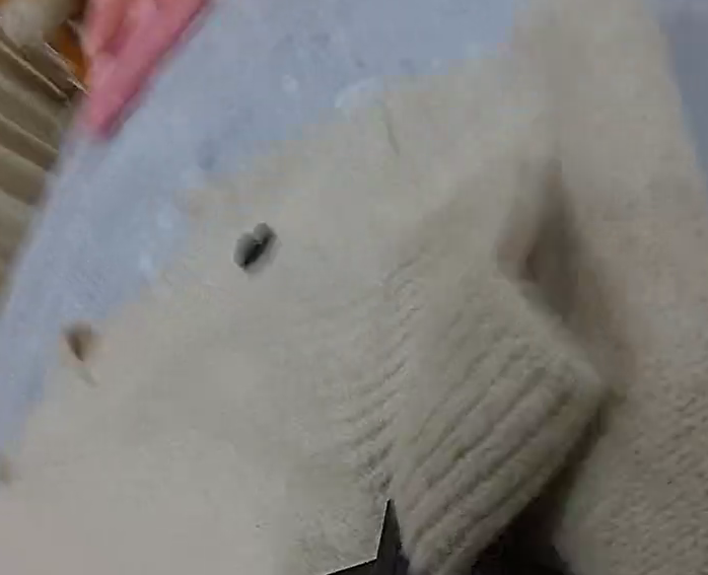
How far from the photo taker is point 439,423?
103mm

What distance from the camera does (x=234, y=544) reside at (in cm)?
17.7

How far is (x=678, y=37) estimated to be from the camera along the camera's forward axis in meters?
0.15

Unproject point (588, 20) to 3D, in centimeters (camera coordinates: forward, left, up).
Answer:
(13.3, -5.2, 6.5)

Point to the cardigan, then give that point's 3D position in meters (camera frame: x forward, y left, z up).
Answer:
[267,397], at (0.195, 0.028, -0.034)

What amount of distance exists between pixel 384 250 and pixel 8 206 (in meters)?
1.80

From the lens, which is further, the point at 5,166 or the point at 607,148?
the point at 5,166

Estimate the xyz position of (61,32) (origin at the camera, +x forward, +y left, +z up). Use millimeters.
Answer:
(1848, 1006, 875)

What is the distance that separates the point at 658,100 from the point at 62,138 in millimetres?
2065

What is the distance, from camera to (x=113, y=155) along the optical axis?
0.65 m

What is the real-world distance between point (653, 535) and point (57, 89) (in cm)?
233.5

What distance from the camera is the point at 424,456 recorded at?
103mm

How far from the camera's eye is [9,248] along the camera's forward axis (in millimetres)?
1582

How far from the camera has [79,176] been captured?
2.538 feet

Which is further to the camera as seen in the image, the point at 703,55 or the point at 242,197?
the point at 242,197

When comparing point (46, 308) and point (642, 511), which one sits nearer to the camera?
point (642, 511)

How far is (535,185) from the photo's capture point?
13.2 cm

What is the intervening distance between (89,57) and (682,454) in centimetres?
127.0

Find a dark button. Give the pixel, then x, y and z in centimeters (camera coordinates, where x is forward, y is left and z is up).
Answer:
(254, 246), at (23.0, 3.7, 1.5)
